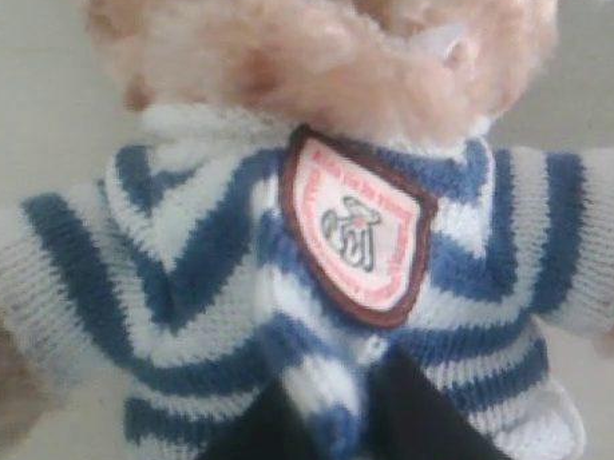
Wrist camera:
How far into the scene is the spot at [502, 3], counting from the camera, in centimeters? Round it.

It's 13 centimeters away.

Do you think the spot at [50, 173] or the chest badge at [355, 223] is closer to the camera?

Pretty sure it's the chest badge at [355, 223].

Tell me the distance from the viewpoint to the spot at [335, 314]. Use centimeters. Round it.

It's about 11 centimeters away.

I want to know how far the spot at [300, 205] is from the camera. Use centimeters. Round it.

Maybe 11 centimeters.

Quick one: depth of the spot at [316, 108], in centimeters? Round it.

Looks like 12 centimeters.

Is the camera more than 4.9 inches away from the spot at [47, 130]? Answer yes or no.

yes

